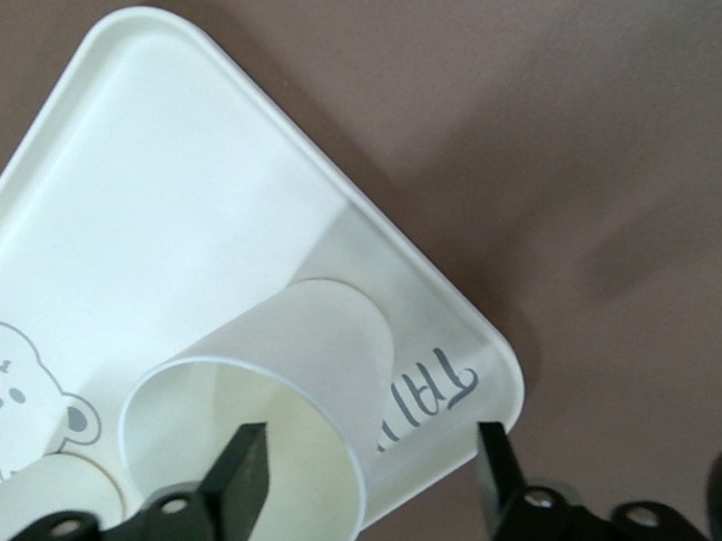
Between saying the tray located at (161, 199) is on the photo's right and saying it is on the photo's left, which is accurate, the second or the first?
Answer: the second
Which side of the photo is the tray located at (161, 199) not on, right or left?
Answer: right
